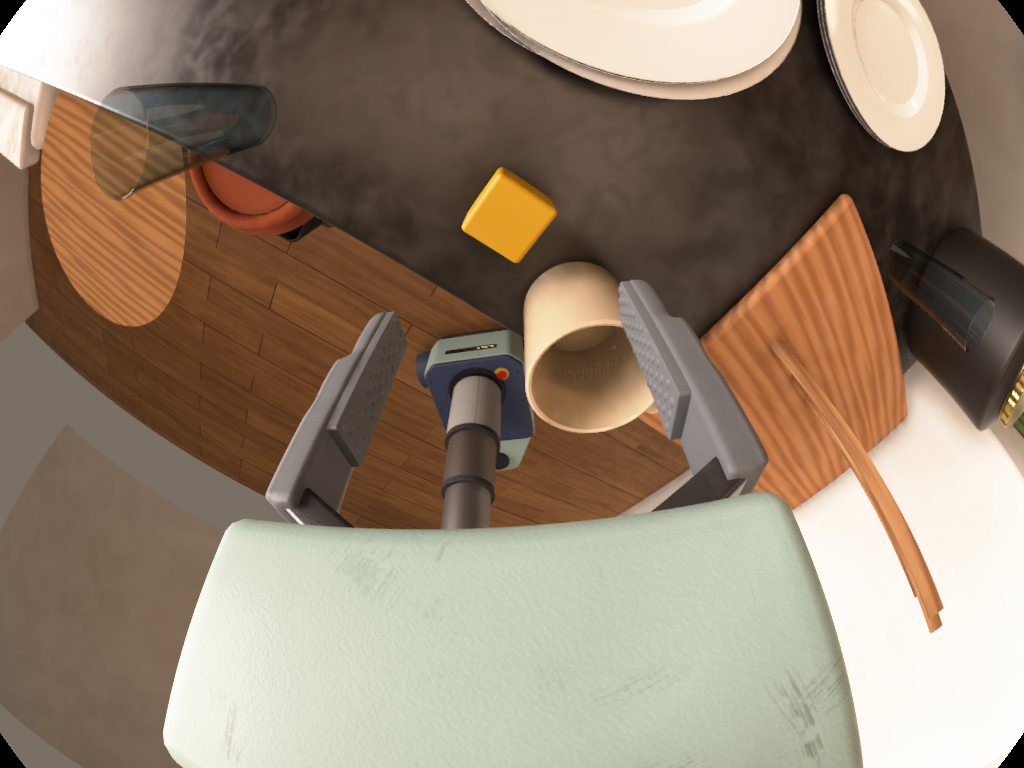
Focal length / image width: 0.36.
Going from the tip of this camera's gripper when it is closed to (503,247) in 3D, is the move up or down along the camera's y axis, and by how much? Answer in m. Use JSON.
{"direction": "up", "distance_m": 0.071}

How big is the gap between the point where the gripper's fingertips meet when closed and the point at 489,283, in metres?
0.201

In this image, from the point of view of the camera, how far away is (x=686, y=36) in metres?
0.154

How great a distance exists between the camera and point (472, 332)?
132.6 centimetres

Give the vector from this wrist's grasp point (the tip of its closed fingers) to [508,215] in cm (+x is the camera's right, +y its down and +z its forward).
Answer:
(-0.1, -8.9, 10.4)

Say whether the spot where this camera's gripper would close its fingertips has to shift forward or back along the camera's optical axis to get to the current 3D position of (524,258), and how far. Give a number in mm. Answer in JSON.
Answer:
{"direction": "forward", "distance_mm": 175}

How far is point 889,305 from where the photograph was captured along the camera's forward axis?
31.2cm

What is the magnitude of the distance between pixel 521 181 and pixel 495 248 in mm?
55

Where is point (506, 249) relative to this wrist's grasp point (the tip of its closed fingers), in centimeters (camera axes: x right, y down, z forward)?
(-0.2, -6.9, 12.0)

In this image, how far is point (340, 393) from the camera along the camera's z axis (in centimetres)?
9.5

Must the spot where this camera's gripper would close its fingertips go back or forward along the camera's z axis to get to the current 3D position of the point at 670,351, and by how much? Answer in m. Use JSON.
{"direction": "back", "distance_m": 0.044}

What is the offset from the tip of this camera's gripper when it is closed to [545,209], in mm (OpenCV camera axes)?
(24, -93, 102)

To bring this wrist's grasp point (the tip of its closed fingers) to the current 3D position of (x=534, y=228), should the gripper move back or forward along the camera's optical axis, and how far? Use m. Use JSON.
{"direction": "forward", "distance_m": 0.110}

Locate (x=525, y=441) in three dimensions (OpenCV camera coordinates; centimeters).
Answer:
(5.2, 22.2, 142.7)

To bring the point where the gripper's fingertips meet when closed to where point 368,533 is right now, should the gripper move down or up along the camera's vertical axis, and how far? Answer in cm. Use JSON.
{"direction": "down", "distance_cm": 4.5}

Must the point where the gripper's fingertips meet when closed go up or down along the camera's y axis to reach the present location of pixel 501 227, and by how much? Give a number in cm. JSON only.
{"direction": "up", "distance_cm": 8.2}

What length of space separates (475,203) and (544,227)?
5.4 cm

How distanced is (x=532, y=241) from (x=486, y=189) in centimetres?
4.9

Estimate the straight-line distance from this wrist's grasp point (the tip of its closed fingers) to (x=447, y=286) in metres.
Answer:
0.209

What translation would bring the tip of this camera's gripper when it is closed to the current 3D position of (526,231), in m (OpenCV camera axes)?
(0.012, -0.080, 0.112)
